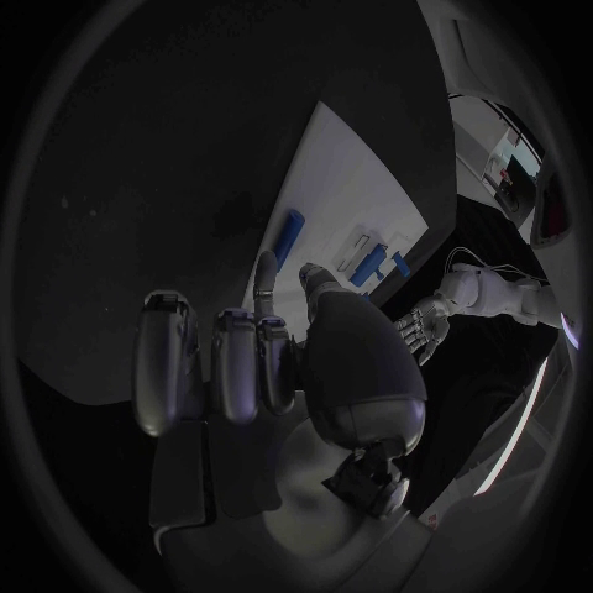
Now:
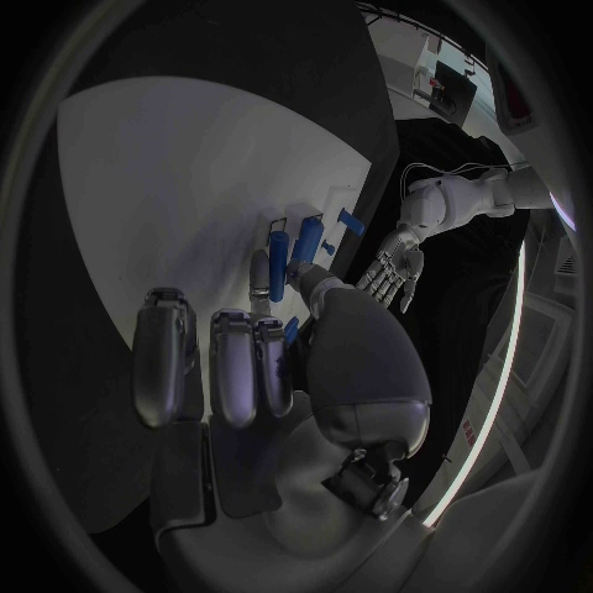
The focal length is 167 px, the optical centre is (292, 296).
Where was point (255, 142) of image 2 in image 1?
[370, 183]
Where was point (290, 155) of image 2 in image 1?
[383, 199]
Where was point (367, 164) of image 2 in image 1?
[424, 226]
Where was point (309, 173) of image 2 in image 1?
[388, 216]
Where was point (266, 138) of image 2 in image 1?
[376, 183]
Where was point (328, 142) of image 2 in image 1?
[405, 200]
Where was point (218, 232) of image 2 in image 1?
[329, 223]
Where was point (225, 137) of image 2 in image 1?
[359, 172]
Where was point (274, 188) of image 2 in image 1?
[367, 215]
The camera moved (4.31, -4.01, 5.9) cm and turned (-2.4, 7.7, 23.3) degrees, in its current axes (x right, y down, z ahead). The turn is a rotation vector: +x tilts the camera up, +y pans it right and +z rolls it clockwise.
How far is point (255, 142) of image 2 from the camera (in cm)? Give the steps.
Same point in image 1: (370, 183)
Lens distortion: too large to triangulate
Depth: about 9.5 cm
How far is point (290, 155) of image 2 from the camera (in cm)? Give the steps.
Same point in image 1: (383, 199)
Lens distortion: too large to triangulate
Depth: about 12.7 cm
